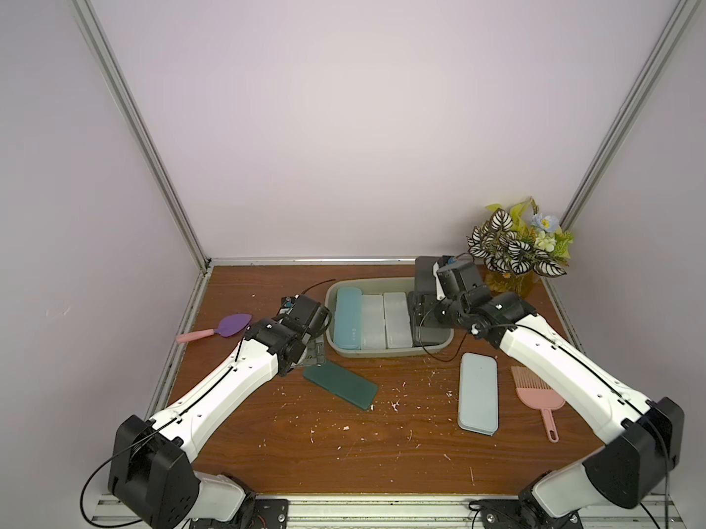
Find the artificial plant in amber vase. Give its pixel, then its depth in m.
(515, 246), 0.893 m
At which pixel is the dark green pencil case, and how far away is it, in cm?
(348, 385), 93.5 cm
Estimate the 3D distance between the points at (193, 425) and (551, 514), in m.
0.612
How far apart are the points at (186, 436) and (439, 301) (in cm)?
48.8
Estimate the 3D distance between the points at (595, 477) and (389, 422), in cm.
47.9
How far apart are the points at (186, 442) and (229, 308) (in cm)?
72.2
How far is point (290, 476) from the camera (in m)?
0.813
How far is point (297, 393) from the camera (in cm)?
93.5
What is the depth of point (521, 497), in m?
0.686
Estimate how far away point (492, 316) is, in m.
0.541
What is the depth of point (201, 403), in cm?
46.3
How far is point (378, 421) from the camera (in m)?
0.889
